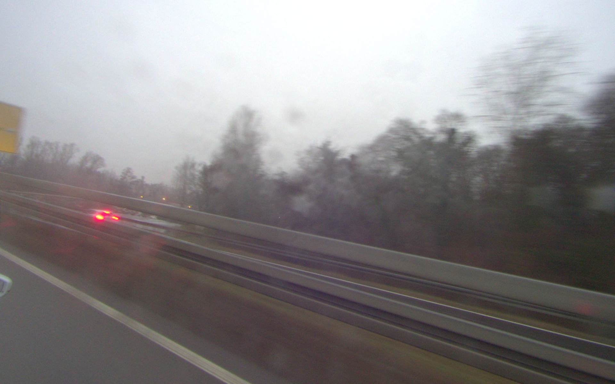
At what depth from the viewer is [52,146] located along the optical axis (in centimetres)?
1623

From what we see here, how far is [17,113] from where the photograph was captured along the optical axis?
15.3 meters

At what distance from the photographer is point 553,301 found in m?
15.8

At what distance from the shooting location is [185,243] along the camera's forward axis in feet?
92.8

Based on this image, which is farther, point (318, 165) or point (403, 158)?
point (318, 165)

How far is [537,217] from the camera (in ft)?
76.9

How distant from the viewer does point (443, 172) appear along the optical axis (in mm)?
52853

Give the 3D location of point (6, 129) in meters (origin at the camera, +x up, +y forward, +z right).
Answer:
(3.28, 15.01, -14.34)

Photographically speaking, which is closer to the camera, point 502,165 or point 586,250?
point 586,250

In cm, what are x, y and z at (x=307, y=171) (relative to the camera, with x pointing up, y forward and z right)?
(353, 3937, -24)

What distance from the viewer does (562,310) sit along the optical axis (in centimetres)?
1504

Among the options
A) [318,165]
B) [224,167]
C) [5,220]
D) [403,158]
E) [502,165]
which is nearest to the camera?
[5,220]

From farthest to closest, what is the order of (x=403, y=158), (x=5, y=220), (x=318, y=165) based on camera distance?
(x=318, y=165)
(x=403, y=158)
(x=5, y=220)

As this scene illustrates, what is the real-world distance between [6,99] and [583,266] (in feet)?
100

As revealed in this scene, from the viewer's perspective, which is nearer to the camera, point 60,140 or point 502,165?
point 60,140

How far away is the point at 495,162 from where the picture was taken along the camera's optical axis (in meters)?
25.7

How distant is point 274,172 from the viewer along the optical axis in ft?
190

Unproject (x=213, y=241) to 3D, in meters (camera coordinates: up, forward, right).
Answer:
(-0.52, 4.24, -1.28)

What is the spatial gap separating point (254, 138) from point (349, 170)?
56.7ft

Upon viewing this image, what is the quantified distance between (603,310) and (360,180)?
30759 mm

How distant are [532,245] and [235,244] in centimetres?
2148

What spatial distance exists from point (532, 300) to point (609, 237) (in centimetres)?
464

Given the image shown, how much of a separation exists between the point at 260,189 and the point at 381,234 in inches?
1379
